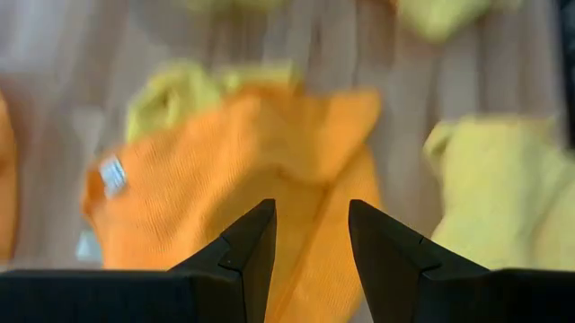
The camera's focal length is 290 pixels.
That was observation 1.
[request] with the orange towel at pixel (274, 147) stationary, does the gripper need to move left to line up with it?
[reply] yes
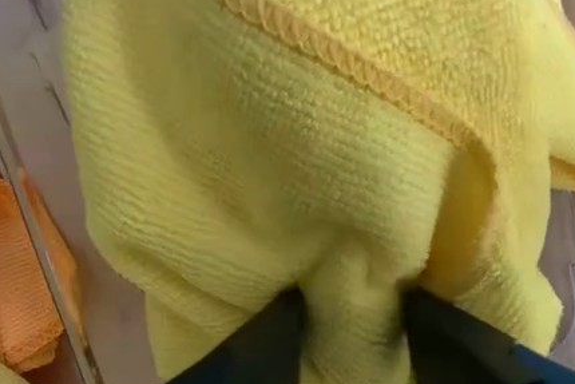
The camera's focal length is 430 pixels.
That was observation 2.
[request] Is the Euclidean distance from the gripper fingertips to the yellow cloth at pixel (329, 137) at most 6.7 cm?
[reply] yes
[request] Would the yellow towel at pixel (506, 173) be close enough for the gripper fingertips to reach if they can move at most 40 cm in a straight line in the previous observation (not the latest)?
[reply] yes
